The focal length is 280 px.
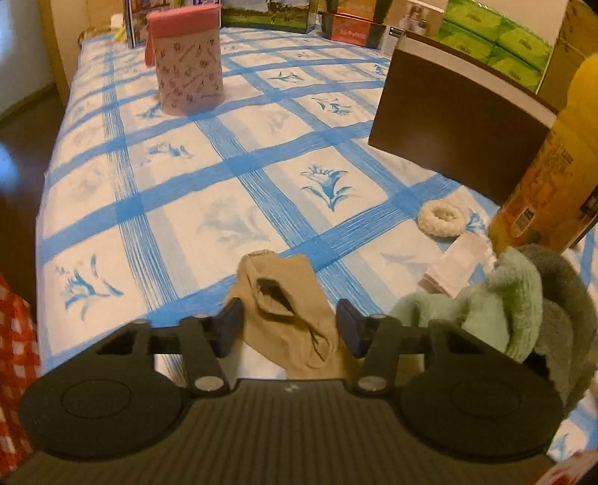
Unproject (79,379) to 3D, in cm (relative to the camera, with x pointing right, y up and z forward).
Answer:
(-5.4, -3.7, 4.9)

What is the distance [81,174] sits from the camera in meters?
0.23

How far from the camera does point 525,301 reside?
0.10 meters

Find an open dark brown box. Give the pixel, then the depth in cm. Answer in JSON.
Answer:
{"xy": [449, 123], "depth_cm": 23.5}

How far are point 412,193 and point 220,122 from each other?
0.23 metres

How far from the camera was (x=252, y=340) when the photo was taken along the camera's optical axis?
155 millimetres

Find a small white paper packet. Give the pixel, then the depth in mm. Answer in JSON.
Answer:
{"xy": [456, 265], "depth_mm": 198}

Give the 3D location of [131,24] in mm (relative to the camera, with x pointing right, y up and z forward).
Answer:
(-425, 563, 485)

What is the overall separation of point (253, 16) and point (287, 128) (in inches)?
25.38

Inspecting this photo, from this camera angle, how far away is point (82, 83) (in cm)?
40.9

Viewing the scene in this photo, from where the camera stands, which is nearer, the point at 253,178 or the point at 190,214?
the point at 190,214

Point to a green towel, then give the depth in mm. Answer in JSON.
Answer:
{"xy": [497, 299], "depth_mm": 104}

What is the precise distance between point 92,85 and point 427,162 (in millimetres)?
600

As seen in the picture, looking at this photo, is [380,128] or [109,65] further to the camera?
[109,65]

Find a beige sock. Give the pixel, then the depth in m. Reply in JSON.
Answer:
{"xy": [288, 310], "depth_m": 0.152}

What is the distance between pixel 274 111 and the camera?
12.74 inches

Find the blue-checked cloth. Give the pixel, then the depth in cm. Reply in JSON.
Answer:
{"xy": [187, 187], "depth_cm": 23.2}

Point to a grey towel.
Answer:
[568,299]

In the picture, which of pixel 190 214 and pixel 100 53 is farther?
pixel 100 53

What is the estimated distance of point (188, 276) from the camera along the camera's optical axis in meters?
0.18

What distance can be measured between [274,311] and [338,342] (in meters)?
0.04

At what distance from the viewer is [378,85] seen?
0.43 metres

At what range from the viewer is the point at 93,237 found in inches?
7.48
